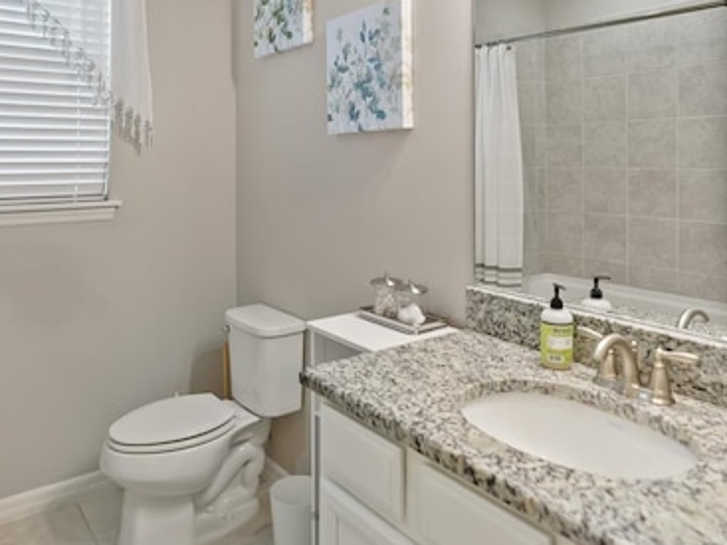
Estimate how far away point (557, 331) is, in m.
1.359
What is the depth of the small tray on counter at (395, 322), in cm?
175.0
